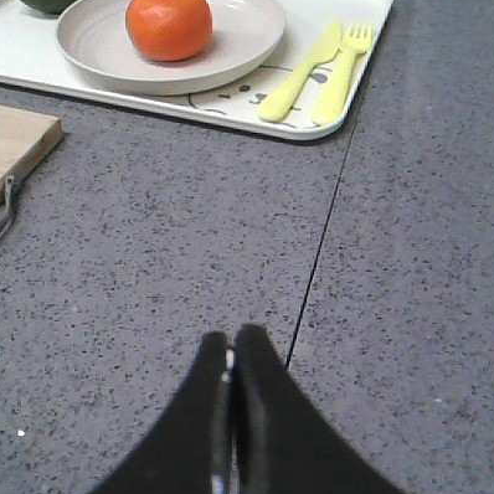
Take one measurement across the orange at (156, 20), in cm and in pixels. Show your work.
Real size ≈ 6.9 cm
Edge pixels: (125, 20), (211, 20)
Size in pixels = 211 − 125 = 86 px
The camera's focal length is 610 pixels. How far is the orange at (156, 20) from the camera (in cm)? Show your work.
Distance from the camera = focal length × real size ÷ size in pixels = 610 × 6.9 ÷ 86 = 48.9 cm
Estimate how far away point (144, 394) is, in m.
0.300
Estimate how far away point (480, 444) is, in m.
0.277
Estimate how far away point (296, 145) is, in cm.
44.2
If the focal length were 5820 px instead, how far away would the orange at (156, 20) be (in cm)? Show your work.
Distance from the camera = focal length × real size ÷ size in pixels = 5820 × 6.9 ÷ 86 = 467.0 cm
